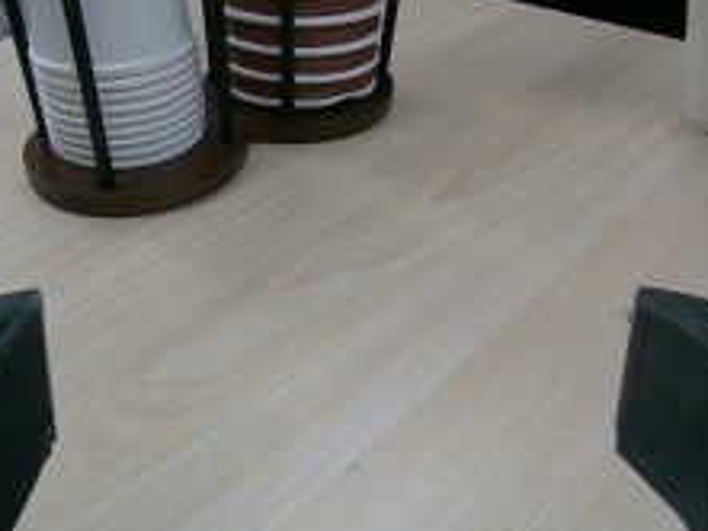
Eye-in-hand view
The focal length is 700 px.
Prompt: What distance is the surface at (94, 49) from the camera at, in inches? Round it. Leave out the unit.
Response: 11

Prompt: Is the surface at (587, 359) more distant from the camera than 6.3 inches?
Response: Yes.

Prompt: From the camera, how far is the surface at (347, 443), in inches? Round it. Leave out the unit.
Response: 8

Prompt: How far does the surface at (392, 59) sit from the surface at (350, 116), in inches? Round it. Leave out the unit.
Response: 4

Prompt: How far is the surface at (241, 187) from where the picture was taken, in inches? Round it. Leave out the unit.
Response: 13

